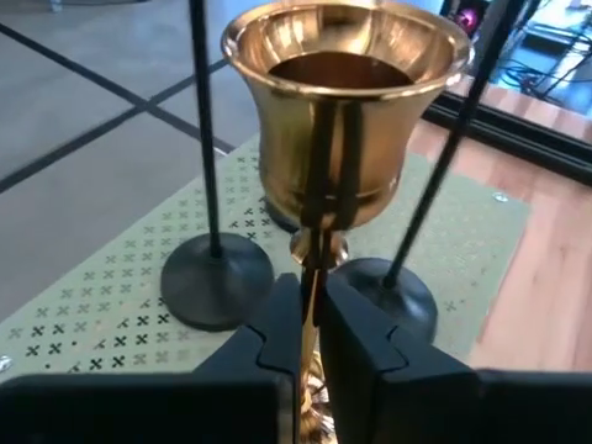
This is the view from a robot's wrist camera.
**Question:** Is it the case that point (555, 279) is closer to the camera than the gold candle stick holder at (343, 117)?
**Answer:** no

**Question:** For the log: distance between point (253, 112) and point (555, 279)?
**Answer:** About 172.6 centimeters.

**Question:** How far does point (15, 249) lie from the point of view of this shot?
**Answer:** It's roughly 133.6 centimeters from the lens.

